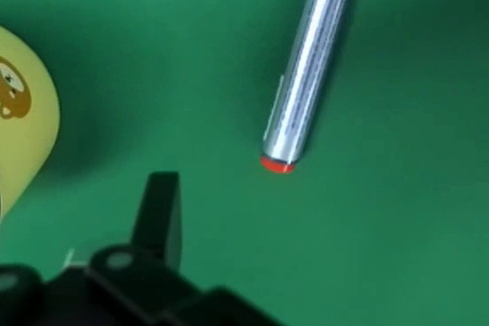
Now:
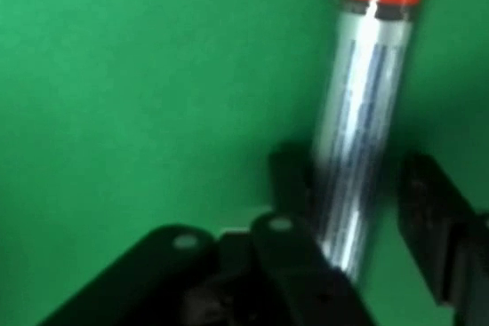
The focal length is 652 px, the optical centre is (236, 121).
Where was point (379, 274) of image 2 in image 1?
[326, 135]
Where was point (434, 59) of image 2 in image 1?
[367, 7]
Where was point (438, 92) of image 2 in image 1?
[368, 27]
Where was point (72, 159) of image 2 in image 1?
[149, 49]
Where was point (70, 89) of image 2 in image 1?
[153, 7]
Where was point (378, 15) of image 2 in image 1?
out of view
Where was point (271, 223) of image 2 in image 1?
on the gripper
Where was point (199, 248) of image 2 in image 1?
on the gripper
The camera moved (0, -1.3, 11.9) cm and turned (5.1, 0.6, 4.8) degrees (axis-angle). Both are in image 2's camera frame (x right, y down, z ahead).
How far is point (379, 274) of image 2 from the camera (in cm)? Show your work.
In image 1: (326, 135)
Lens distortion: small
Corrected for the turn = (326, 135) rotated by (-5.1, -0.6, -4.8) degrees = (323, 186)
Parallax in y = 186 - 274 = -88 px
Pixels from centre = 186 - 121 = 65 px
Depth = (focal length * move down - pixels from centre * move ahead) / parallax = (652 * (-1.3) - 65 * 11.9) / (-88) = (-847.6 - 773.5) / (-88) = -1621.1 / (-88) = 18.4 cm
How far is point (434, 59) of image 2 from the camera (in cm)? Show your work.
In image 1: (367, 7)
Lens distortion: small
Corrected for the turn = (367, 7) rotated by (-5.1, -0.6, -4.8) degrees = (351, 56)
Parallax in x = 351 - 434 = -83 px
Pixels from centre = 351 - 236 = 115 px
Depth = (focal length * move right - pixels from centre * move ahead) / parallax = (652 * 0 - 115 * 11.9) / (-83) = (0 - 1368.5) / (-83) = -1368.5 / (-83) = 16.5 cm
